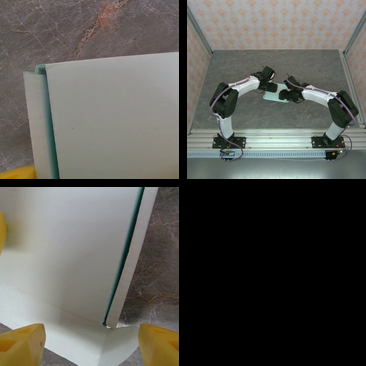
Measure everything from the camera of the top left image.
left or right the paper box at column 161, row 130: right
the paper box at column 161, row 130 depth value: 0.09 m
